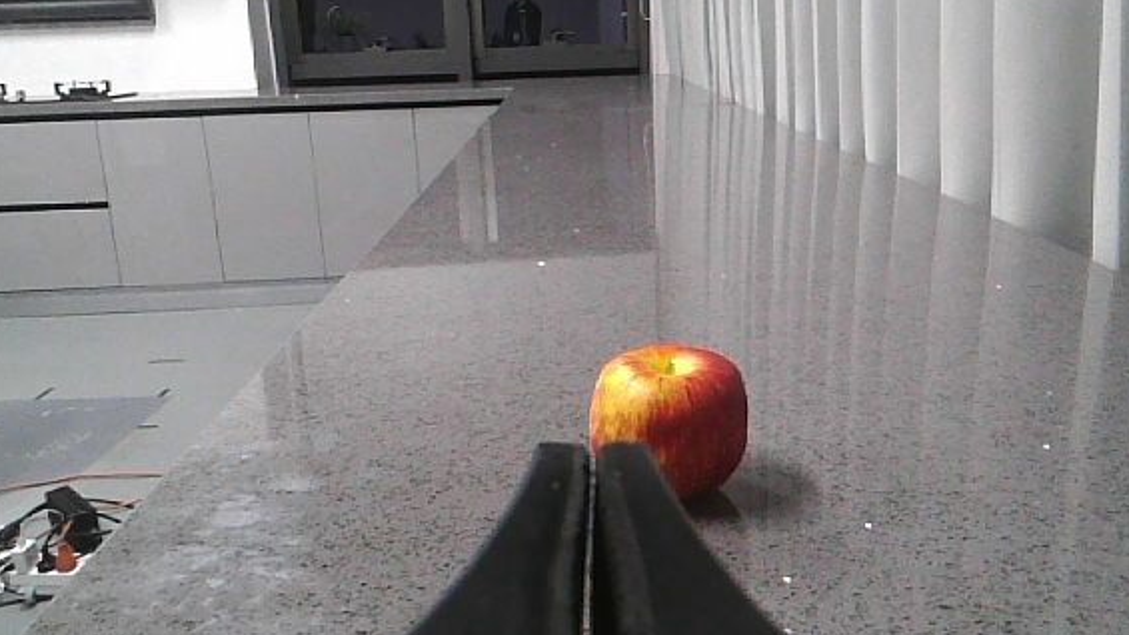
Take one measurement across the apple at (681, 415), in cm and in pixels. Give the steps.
Actual span ≈ 7.1 cm
Endpoints: (601, 375), (745, 448)
Span in pixels = √((745 - 601)² + (448 - 375)²) = 161 px
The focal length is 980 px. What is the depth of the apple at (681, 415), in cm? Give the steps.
Depth = focal length · actual span / span in pixels = 980 · 7.1 / 161 = 43.2 cm
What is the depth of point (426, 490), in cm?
47.1
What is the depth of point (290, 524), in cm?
44.4
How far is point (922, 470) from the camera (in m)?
0.47
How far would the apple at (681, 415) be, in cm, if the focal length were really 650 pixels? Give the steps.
Depth = focal length · actual span / span in pixels = 650 · 7.1 / 161 = 28.7 cm
